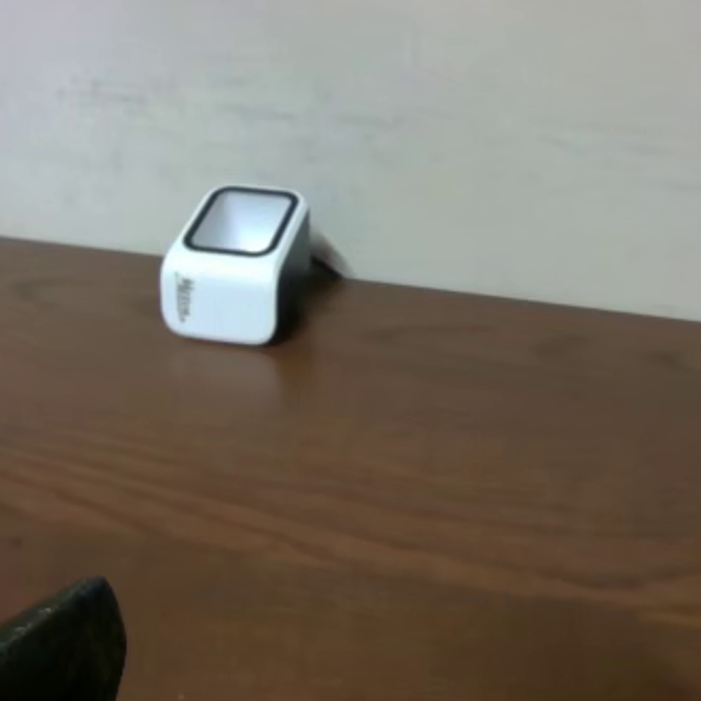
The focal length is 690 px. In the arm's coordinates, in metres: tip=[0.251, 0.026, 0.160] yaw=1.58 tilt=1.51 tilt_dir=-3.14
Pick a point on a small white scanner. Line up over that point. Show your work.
Small white scanner: pixel (237, 260)
Spot straight below the gripper: below the image
Error right in the image: about -0.150 m
Error up in the image: about 0.394 m
Image right, in the arm's axes = (cos(yaw), sin(yaw)) = (cos(1.58), sin(1.58)) = (-0.009, 1.000)
Image up, in the arm's axes = (-sin(yaw), cos(yaw)) = (-1.000, -0.009)
Move = error right * image right + error up * image up = -0.150 * (-0.009, 1.000) + 0.394 * (-1.000, -0.009) = (-0.393, -0.154) m
New position = tip + move = (0.251, 0.026) + (-0.393, -0.154) = (-0.142, -0.128) m
Distance to move = sqrt((-0.393)^2 + (-0.154)^2) = 0.422 m
Lined up already (within 0.02 m)? 0.422 >= 0.02, so no
